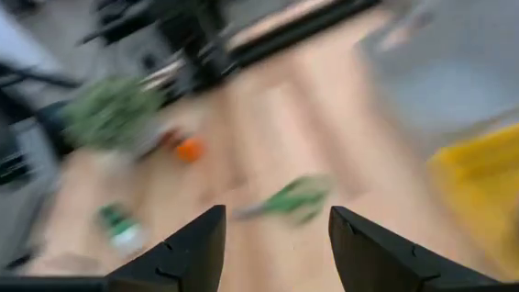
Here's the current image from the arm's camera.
Query: The gripper needs to line up with the yellow tray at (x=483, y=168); what side-to-side move does that take, in inches?
Result: 8.0 to the right
Query: How far past the fingertips, in the pointing direction, is the yellow tray, in inches?
Result: 6.2
